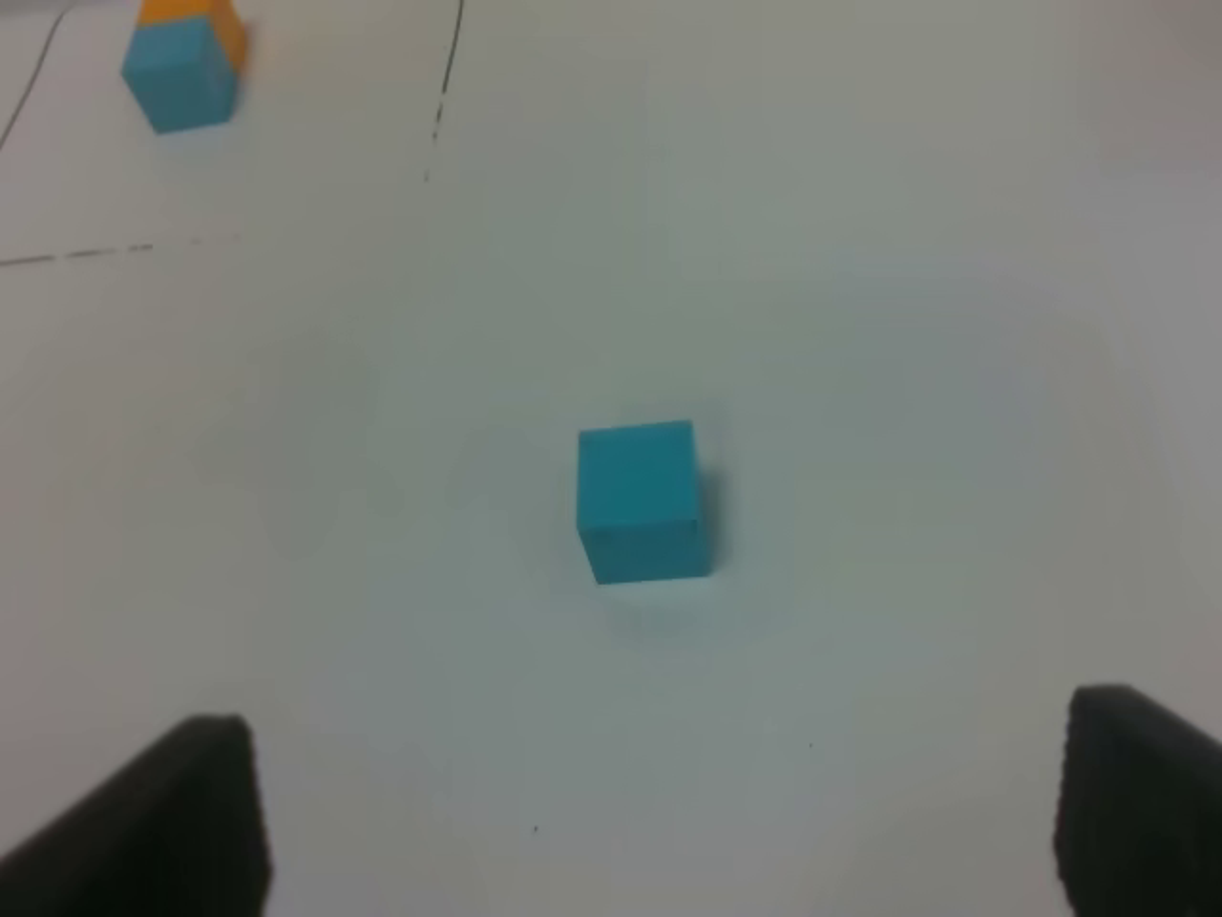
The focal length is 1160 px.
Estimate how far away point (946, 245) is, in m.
0.488
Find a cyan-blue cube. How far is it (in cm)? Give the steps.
Position in the image: (644, 501)
Endpoints: (633, 427), (649, 581)
Span in pixels = sqrt((649 - 633)**2 + (581 - 427)**2) = 155 px
Physical span ~ 5.5 cm
Depth = focal length * physical span / span in pixels = 1160 * 5.5 / 155 = 41.2 cm
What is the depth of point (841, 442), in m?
0.439
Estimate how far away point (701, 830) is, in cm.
36.3
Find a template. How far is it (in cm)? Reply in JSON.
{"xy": [182, 63], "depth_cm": 58.7}
